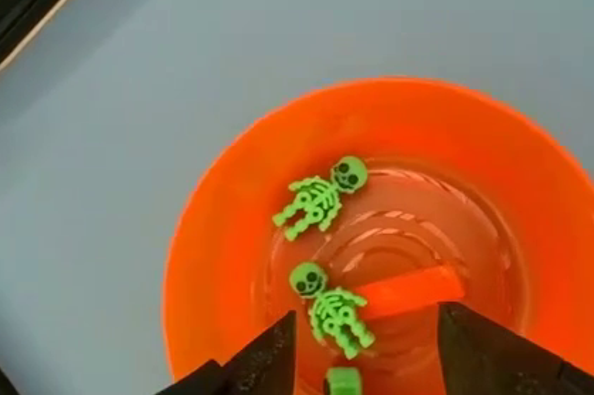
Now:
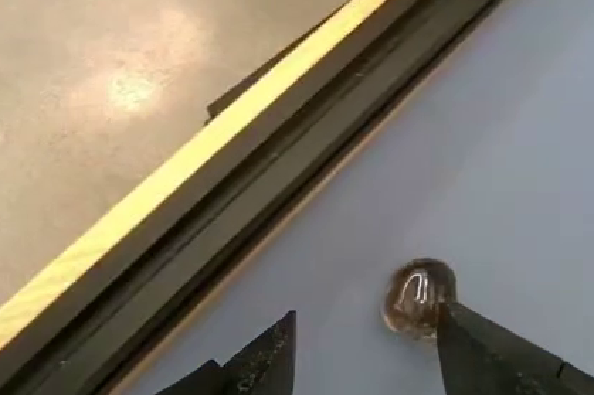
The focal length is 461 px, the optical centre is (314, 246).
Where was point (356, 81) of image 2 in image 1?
out of view
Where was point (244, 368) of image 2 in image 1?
on the gripper
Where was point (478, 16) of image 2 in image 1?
out of view
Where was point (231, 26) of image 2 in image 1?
out of view
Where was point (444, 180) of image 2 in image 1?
out of view
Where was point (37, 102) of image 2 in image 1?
out of view
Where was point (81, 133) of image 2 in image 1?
out of view
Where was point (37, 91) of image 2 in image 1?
out of view
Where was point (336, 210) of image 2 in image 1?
out of view
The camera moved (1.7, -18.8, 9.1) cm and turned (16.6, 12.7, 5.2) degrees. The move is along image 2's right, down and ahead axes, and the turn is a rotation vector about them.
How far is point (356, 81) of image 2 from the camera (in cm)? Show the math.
Match in image 1: out of view, so can't triangulate
Depth ≈ 12.7 cm
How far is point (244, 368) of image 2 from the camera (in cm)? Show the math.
Match in image 1: it moves with the camera, so can't triangulate
Depth ≈ 7.2 cm
